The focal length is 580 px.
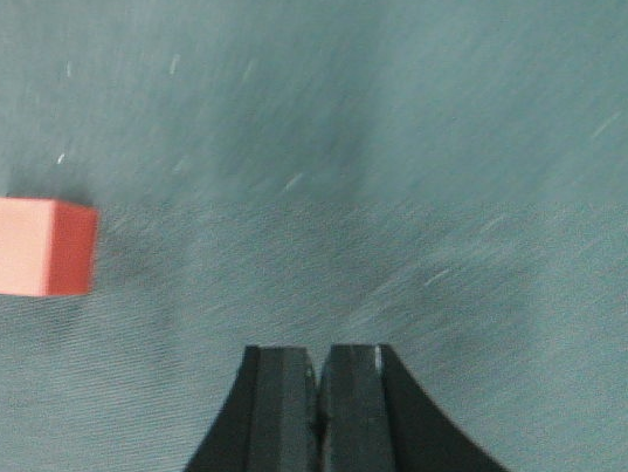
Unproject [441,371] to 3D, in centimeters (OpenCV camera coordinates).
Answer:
(4.9, 5.3, 22.6)

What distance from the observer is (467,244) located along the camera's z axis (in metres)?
0.23

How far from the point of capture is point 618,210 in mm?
224

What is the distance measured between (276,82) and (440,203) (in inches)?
3.32

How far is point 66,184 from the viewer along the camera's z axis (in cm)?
24.8

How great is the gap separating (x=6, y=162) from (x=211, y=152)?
0.297 ft

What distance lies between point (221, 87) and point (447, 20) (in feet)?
0.32

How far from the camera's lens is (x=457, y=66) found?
0.23 meters

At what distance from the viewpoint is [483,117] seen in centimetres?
23.2

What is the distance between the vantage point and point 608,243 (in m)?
0.22

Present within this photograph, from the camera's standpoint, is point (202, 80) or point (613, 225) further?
point (202, 80)

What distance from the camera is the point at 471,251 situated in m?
0.23

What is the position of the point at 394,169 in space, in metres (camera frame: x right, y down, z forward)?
(0.033, -0.027, 0.234)

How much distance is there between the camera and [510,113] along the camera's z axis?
231 millimetres

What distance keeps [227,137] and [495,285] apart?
0.406 feet

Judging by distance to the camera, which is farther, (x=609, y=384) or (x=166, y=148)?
(x=166, y=148)

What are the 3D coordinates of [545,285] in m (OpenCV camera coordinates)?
(0.089, 0.019, 0.224)

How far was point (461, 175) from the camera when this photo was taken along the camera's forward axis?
0.759 feet

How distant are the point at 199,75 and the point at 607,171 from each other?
169 millimetres

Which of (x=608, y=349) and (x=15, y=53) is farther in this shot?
(x=15, y=53)

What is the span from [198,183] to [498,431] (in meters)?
0.15
